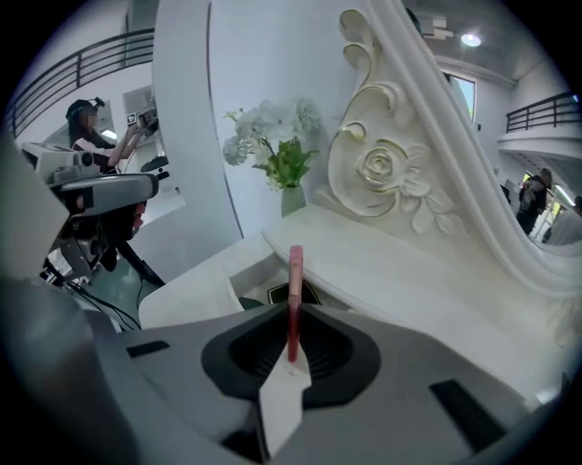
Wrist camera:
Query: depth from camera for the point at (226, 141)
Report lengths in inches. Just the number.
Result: 6.2
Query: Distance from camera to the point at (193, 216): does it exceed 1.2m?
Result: No.
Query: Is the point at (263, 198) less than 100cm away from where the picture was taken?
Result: Yes.
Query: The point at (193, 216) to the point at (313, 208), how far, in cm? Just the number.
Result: 67.1
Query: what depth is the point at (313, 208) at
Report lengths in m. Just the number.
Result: 0.260
